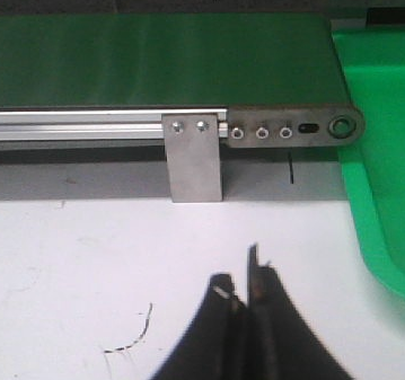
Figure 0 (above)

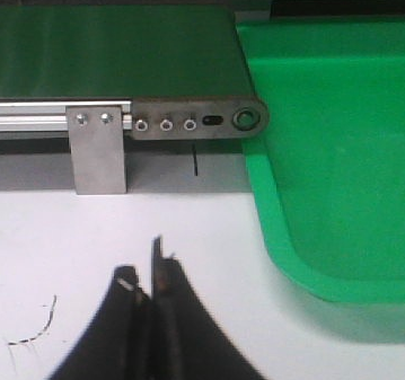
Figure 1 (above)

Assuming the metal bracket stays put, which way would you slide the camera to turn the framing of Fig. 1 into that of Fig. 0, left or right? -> Left
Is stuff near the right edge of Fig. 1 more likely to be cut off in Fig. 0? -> Yes
